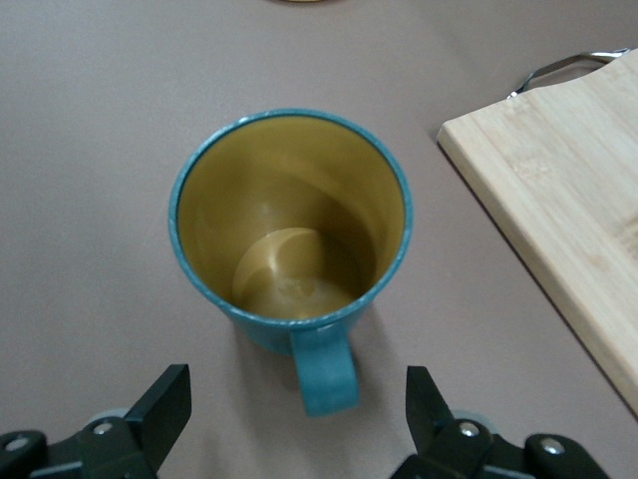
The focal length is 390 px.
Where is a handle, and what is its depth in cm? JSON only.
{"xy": [326, 374], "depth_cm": 12.0}
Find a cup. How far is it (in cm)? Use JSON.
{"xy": [291, 207], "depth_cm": 20.9}
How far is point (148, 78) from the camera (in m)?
0.28
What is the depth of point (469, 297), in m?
0.22
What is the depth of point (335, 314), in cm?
11.6
